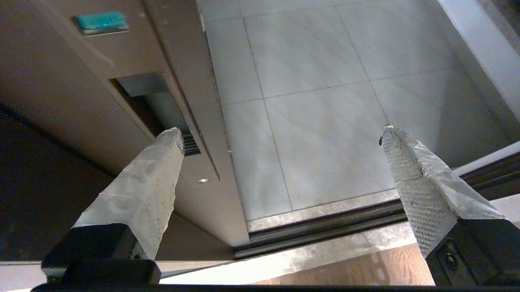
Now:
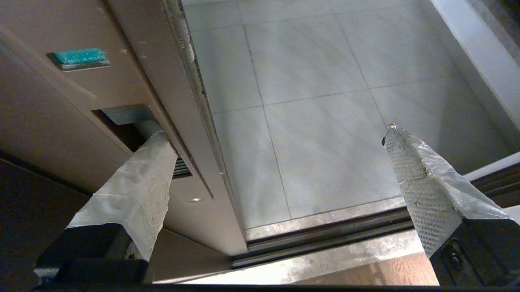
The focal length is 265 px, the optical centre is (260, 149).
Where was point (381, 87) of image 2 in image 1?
[382, 79]
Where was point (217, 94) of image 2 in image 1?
[218, 87]
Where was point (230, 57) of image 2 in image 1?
[230, 49]
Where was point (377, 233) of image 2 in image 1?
[378, 224]
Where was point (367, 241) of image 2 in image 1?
[368, 231]
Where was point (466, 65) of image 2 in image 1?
[466, 56]
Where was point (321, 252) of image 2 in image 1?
[323, 243]
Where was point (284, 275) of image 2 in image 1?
[286, 265]
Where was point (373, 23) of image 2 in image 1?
[373, 15]
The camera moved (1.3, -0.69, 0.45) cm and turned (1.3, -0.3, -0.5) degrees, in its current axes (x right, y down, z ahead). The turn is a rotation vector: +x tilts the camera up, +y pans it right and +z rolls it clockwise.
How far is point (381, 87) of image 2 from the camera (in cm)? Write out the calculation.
In image 1: (382, 79)
Lens distortion: small
Corrected for the turn = (382, 79) rotated by (-1.3, 0.3, 0.5) degrees = (384, 86)
Shift in x = 384 − 381 = 3 px, too small to triangulate
Estimated depth ≈ 139.4 cm
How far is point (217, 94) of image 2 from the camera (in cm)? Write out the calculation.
In image 1: (218, 87)
Lens distortion: small
Corrected for the turn = (218, 87) rotated by (-1.3, 0.3, 0.5) degrees = (220, 93)
Shift in x = 220 − 217 = 3 px, too small to triangulate
Estimated depth ≈ 134.2 cm
